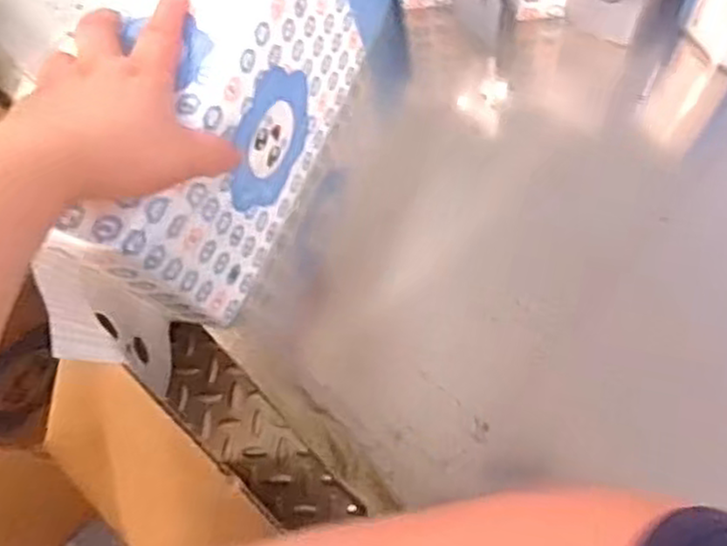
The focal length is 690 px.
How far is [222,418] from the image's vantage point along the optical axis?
0.839 metres

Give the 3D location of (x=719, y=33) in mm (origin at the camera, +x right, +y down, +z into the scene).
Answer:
(287, -192, 492)

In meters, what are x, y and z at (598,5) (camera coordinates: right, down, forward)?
(0.198, -0.226, 0.533)

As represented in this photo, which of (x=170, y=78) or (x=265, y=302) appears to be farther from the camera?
(x=265, y=302)

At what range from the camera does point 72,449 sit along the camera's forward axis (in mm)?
496

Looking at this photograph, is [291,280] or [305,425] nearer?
[305,425]

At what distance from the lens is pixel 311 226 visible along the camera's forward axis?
23.56 inches

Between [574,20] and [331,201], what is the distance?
0.267 m

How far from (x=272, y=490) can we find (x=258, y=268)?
357 millimetres

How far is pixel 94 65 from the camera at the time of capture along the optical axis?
0.397 metres

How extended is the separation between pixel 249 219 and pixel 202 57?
4.68 inches

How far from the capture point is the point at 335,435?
49.9 cm

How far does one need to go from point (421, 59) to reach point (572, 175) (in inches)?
7.82

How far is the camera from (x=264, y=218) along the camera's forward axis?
0.511m

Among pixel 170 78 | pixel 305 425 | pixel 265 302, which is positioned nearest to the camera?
pixel 170 78

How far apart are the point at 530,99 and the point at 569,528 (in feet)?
1.575

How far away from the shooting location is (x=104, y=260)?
39.6cm

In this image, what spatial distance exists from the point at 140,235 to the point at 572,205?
0.456 meters

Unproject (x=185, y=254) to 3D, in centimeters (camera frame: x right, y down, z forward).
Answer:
(-10.0, -1.4, 44.1)

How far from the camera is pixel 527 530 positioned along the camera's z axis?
30.2 centimetres

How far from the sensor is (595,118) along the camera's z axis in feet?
2.188

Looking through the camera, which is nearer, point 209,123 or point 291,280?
point 209,123

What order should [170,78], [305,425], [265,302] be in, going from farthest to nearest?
1. [265,302]
2. [305,425]
3. [170,78]
